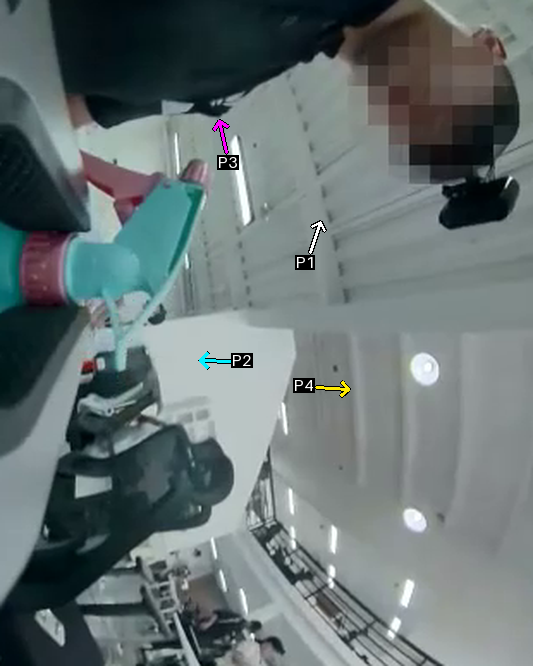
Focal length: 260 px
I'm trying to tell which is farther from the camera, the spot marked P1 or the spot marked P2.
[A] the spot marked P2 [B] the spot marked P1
[A] the spot marked P2
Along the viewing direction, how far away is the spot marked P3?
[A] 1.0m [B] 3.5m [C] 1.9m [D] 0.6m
[B] 3.5m
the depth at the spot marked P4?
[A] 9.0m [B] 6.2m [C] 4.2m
[B] 6.2m
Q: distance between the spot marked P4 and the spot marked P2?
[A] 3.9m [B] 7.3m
[A] 3.9m
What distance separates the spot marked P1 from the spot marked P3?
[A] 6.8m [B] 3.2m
[B] 3.2m
